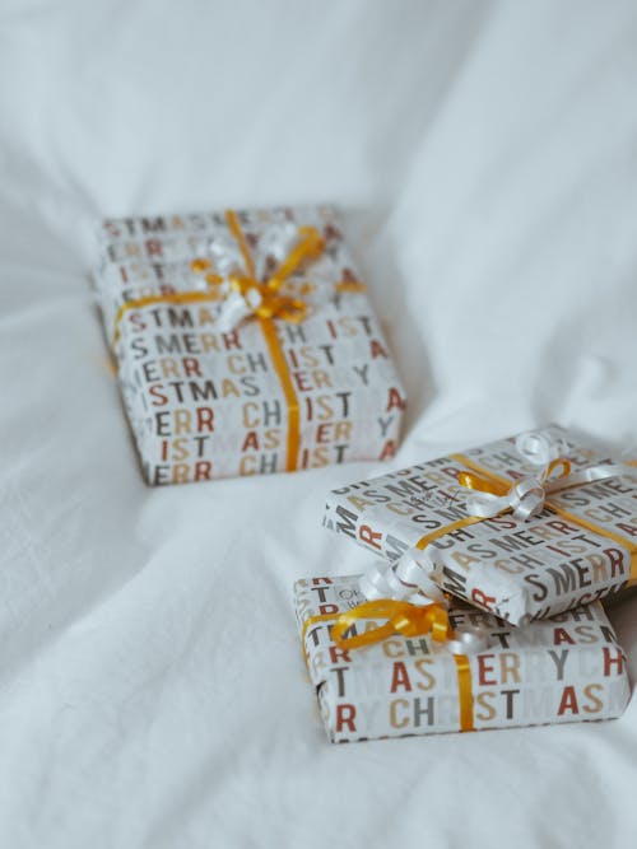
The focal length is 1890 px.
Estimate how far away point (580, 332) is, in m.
1.11
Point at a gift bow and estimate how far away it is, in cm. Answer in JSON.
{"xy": [409, 629], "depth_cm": 91.9}
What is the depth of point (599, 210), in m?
1.12
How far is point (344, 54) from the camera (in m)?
1.21
